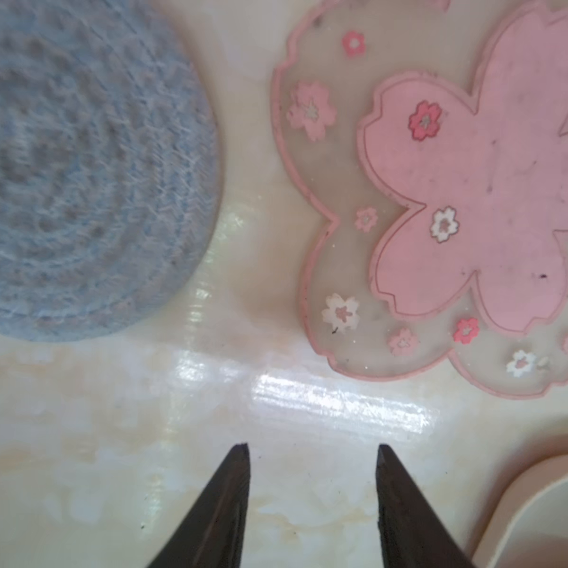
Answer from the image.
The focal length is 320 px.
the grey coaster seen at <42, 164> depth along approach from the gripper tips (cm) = 3.7
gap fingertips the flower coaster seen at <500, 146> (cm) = 11.1
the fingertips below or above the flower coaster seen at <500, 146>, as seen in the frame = below
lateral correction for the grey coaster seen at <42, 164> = left
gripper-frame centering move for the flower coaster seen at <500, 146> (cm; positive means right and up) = [6.3, 7.7]
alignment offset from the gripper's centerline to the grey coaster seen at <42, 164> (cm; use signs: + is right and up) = [-7.8, 7.4]
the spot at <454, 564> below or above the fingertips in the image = below
